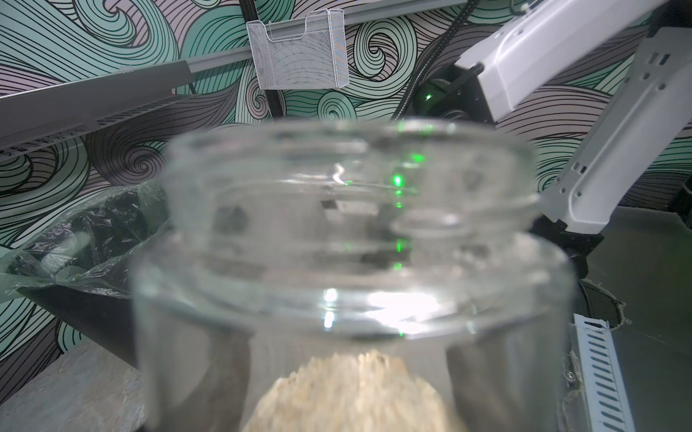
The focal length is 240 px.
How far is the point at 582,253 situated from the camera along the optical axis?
1.050ft

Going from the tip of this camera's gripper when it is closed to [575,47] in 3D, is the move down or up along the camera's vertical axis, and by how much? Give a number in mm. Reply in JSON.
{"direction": "up", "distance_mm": 183}

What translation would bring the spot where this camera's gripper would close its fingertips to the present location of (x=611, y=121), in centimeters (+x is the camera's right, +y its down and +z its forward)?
(28.5, -14.9, 16.0)

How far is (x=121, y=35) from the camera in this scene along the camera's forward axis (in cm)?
49.1

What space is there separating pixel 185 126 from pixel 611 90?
3.099 ft

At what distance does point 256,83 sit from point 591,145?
0.822 m

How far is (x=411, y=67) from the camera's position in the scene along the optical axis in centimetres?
60.5

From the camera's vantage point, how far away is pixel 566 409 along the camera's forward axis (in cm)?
29.3

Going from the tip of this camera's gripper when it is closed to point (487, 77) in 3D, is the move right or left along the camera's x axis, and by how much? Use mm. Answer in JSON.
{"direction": "right", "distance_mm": 126}

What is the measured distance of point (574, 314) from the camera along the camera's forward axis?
36.8 cm

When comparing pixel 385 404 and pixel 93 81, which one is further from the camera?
pixel 93 81

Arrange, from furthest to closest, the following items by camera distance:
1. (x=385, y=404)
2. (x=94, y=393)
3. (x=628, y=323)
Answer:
(x=94, y=393) → (x=628, y=323) → (x=385, y=404)

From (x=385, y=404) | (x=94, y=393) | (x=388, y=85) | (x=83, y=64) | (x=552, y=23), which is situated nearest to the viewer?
(x=552, y=23)

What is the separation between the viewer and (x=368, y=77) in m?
0.662

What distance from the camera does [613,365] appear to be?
0.315 m

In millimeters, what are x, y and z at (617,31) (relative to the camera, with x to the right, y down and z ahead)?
(219, -141, 193)

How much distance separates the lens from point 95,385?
41.2 centimetres

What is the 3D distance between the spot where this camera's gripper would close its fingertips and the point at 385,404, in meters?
0.243

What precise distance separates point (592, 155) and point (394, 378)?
1.144 ft

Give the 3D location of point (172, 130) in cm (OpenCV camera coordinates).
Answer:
(-42.2, -21.0, 60.5)

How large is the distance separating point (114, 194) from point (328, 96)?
0.585 m

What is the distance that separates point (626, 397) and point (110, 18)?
3.263 feet

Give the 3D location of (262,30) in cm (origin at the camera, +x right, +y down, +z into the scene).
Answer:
(-20.9, -47.0, 63.8)

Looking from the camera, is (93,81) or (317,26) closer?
(93,81)

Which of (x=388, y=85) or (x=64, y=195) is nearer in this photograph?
(x=64, y=195)

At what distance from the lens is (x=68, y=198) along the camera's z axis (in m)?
0.476

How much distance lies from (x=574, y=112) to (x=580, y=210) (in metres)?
0.361
